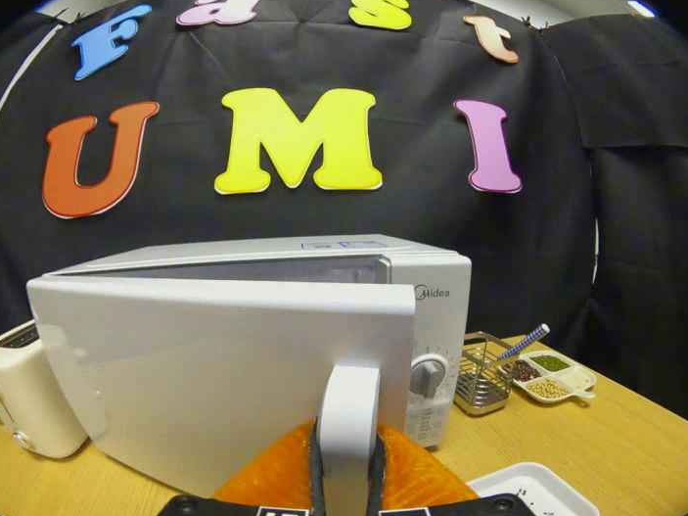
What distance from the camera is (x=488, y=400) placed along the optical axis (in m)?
0.34

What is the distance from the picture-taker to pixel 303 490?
0.07 meters

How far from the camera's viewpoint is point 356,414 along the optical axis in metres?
0.10

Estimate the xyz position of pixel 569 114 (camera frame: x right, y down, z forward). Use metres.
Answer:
(0.715, -0.571, 0.720)

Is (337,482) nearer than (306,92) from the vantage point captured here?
Yes

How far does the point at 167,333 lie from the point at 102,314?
0.173ft

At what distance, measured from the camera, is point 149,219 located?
20.67 inches

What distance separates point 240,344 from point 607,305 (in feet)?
3.38

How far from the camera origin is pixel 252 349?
130mm

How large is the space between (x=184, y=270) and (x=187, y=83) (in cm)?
60.2

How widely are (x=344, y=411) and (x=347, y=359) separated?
27 millimetres

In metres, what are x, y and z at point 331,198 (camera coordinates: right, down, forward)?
(-0.026, -0.139, 0.627)

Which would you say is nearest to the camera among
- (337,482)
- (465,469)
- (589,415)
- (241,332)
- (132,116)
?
(337,482)

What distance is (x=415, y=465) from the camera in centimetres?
8.5

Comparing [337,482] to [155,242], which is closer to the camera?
[337,482]

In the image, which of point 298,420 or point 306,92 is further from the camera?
point 306,92

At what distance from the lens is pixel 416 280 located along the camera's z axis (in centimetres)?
22.7

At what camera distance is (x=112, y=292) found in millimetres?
136

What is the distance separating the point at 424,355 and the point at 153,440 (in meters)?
0.23

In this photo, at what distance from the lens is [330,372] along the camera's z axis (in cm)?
12.8

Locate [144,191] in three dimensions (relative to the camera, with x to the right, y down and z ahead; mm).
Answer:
(-394, -163, 520)

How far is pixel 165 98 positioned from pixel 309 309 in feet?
2.28

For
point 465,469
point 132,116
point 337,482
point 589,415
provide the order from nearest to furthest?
1. point 337,482
2. point 465,469
3. point 589,415
4. point 132,116
